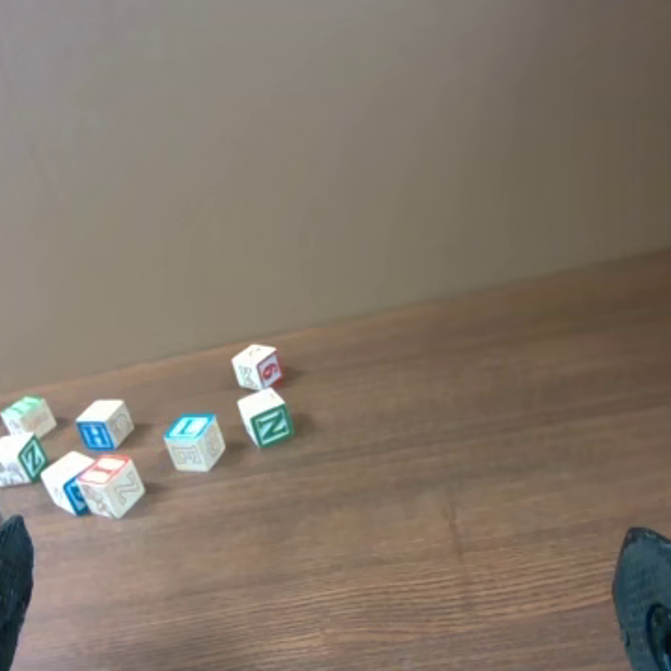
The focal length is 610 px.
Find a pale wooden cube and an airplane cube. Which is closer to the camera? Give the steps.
Pale wooden cube: at (112, 485), depth: about 41.2 cm
Airplane cube: at (103, 422), depth: about 48.8 cm
Depths: 41.2 < 48.8
Answer: pale wooden cube
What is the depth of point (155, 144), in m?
0.568
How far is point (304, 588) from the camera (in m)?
0.328
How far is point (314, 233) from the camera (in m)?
0.609
